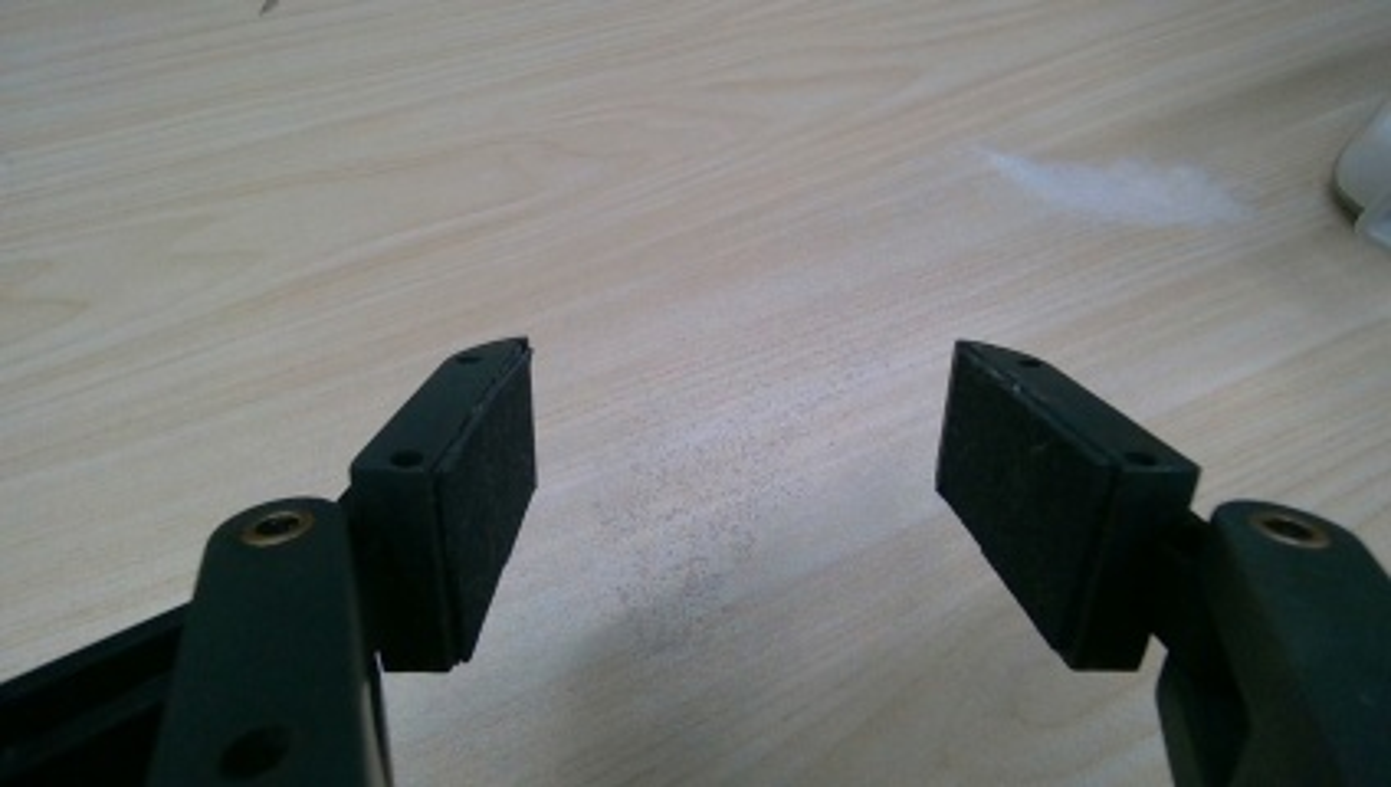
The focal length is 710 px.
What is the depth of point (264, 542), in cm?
6.8
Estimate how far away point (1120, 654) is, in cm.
7.9
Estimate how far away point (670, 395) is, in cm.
15.4
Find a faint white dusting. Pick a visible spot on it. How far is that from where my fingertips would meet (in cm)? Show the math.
Where the fingertips would meet: pixel (759, 406), depth ≈ 11.2 cm
Faint white dusting: pixel (1133, 191), depth ≈ 19.0 cm
Forward = object depth - fingertip depth = 19.0 - 11.2 = 7.8 cm
Right of the fingertips ≈ 10.8 cm
Down from the fingertips ≈ -5.6 cm
Total distance = √(forward² + right² + down²) = √(7.8² + 10.8² + (-5.6)²) = 14.5 cm
